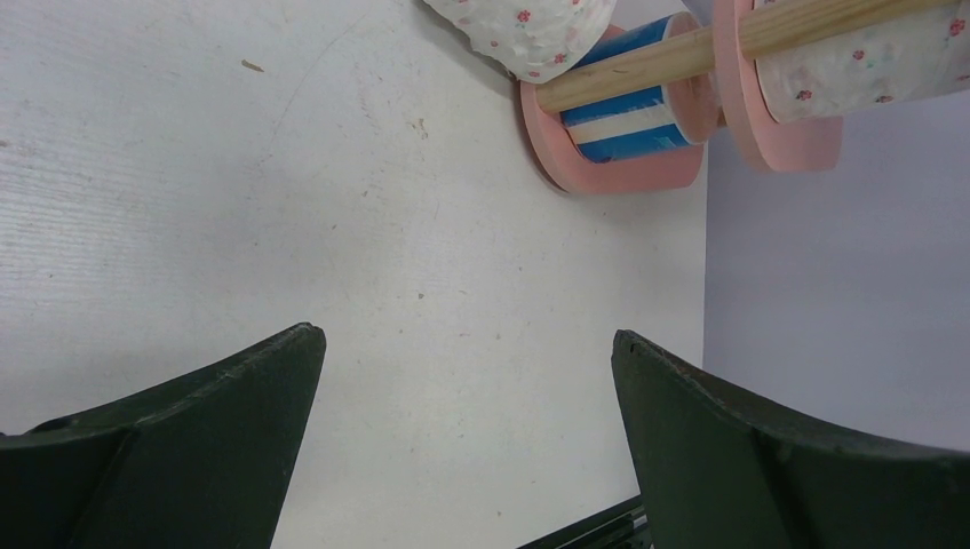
which way to slide the roll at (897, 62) so it lines up with the gripper, left or right in the photo? left
To widen the gripper's gap from the pink board at (782, 148), is a move to the left or to the right needed? left
Down or up in the picture: which way must the roll go to end up at the pink board at (782, 148)? down
moving the gripper 0.1 m forward: do the fingertips end up past the pink board at (782, 148)? no
